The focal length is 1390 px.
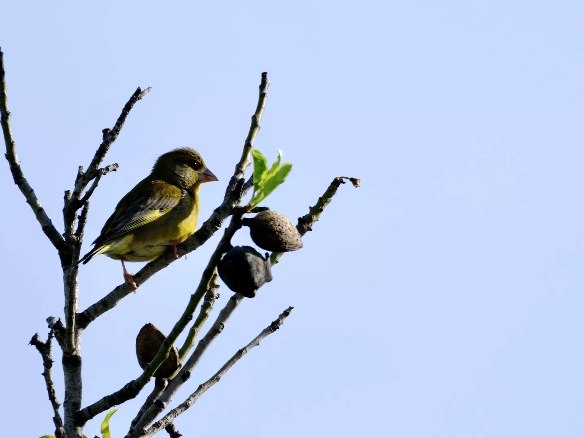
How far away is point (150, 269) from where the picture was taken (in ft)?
28.8

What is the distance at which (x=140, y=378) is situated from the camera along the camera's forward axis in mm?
5962

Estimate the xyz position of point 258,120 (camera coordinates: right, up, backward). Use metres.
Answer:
(-0.17, 0.49, -6.97)

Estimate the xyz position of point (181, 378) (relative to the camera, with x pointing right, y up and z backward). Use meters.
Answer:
(-0.52, -0.75, -6.61)

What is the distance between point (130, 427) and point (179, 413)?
0.41 metres

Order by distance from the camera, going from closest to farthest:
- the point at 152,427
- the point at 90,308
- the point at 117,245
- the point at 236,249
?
1. the point at 236,249
2. the point at 152,427
3. the point at 90,308
4. the point at 117,245

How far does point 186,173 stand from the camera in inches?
614

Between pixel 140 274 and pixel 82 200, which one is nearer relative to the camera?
pixel 82 200

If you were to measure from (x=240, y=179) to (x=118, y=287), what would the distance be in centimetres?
311

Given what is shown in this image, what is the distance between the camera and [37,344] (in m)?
6.78

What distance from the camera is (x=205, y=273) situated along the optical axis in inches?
184

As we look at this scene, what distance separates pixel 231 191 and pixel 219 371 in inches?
51.5

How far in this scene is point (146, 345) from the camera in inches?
265

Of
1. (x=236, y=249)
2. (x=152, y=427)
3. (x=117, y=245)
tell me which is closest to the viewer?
(x=236, y=249)

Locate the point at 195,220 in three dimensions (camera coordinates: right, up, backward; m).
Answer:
(-0.99, -0.02, -14.17)

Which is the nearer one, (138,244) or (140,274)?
(140,274)

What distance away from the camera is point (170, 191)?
47.3 ft

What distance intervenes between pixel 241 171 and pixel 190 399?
44.6 inches

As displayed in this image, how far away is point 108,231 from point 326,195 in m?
5.96

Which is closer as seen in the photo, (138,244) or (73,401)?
(73,401)

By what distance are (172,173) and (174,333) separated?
10.6 meters

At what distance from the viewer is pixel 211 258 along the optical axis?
4.68 metres

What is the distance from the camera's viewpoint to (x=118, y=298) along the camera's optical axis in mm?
8111
